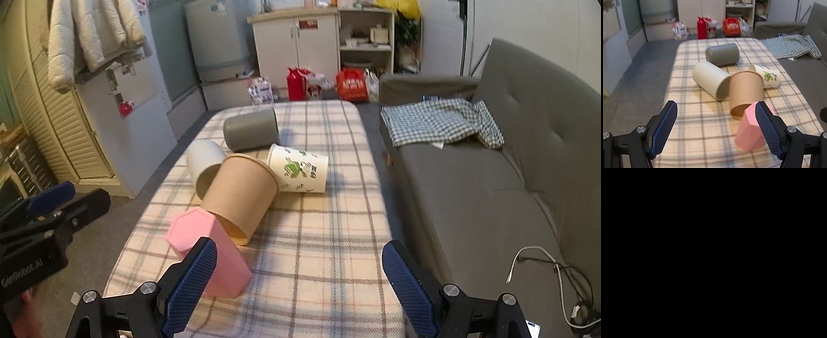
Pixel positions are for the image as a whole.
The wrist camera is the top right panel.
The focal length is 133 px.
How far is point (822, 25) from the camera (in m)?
0.822
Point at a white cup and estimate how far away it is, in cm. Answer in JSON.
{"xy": [711, 80], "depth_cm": 31.5}
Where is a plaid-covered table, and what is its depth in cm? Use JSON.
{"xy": [699, 132], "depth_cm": 26.3}
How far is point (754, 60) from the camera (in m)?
0.492
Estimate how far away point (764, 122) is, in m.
0.093
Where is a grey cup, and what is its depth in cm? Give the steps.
Location: (723, 54)
Edges: (706, 58), (739, 52)
Apparent span = sqrt((739 - 706)**2 + (58 - 52)**2) = 34 px
True span ~ 11.0 cm
Depth = focal length * true span / apparent span = 133 * 11.0 / 34 = 43.0 cm
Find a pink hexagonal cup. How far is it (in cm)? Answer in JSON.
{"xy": [749, 133], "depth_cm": 19.2}
